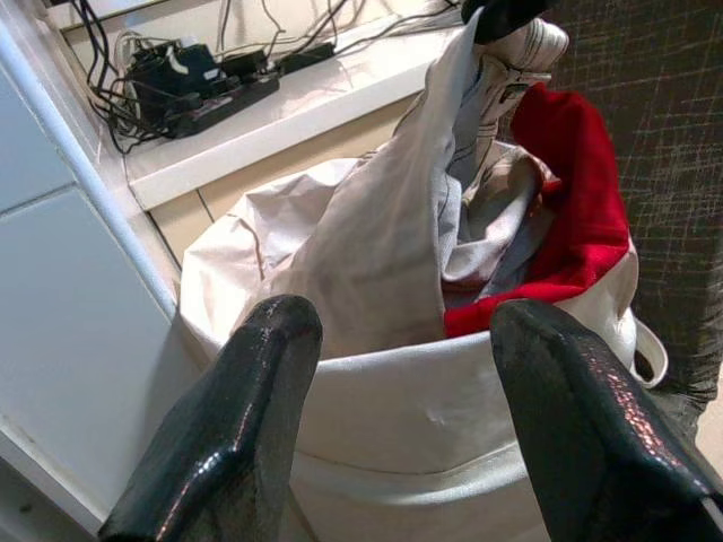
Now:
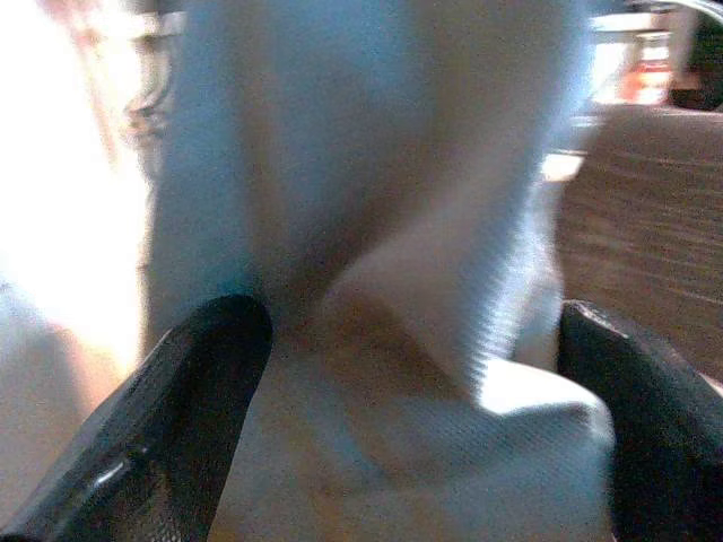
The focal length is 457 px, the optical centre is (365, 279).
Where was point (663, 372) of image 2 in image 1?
on the gripper
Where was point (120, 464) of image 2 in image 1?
on the gripper
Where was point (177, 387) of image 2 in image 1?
on the gripper
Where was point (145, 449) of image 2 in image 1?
on the gripper
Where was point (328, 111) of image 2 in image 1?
out of view
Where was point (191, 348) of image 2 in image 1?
on the gripper
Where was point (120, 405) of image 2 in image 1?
on the gripper
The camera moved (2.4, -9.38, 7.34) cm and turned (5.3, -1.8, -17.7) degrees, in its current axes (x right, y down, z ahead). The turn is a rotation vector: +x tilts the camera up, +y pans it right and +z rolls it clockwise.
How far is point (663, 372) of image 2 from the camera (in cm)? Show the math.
Same point in image 1: it moves with the camera, so can't triangulate
Depth ~ 6.6 cm
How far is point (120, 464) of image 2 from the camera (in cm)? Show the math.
Same point in image 1: it moves with the camera, so can't triangulate
Depth ~ 5.5 cm
